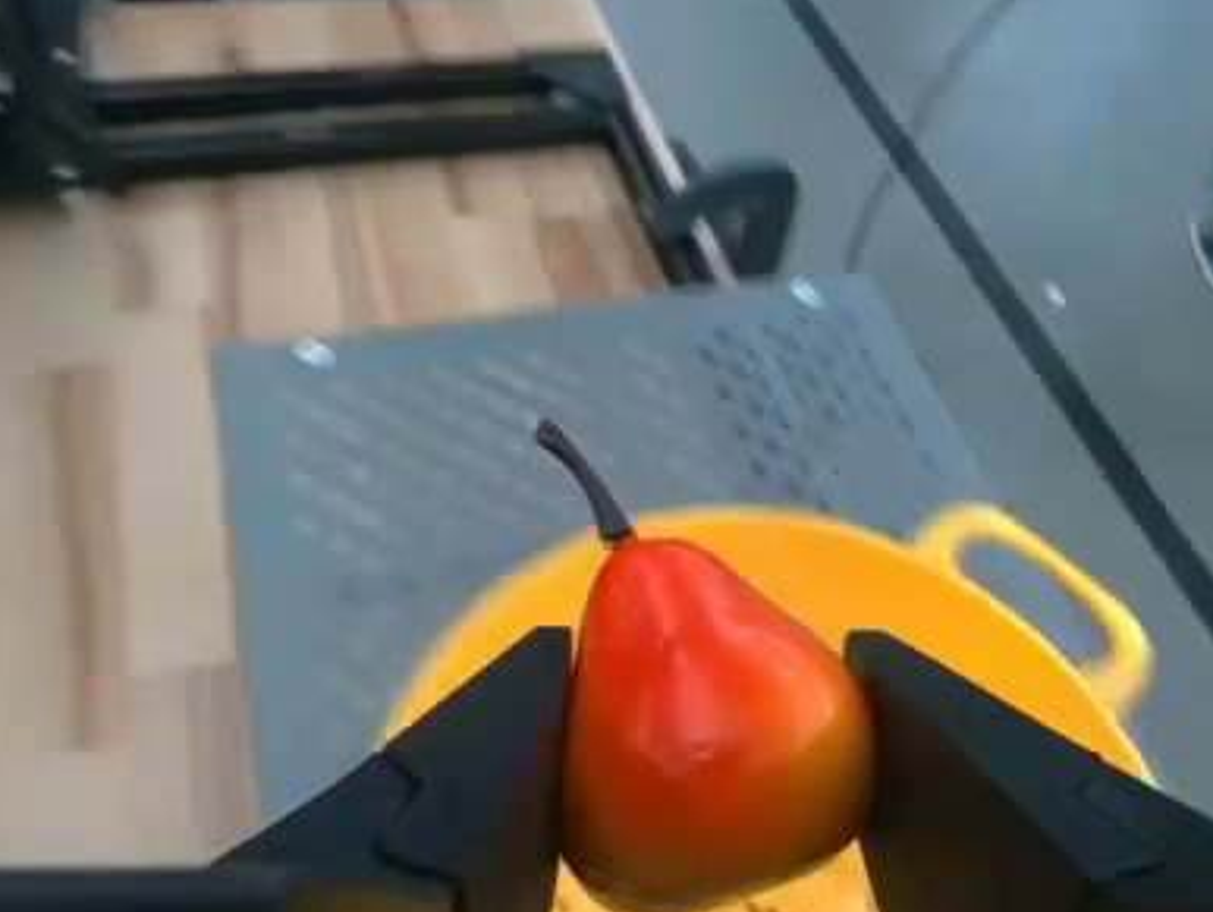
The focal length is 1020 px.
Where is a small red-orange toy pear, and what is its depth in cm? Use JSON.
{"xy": [702, 721], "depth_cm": 8.7}
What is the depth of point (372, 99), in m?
0.633
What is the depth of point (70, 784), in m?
0.385
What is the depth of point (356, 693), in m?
0.261
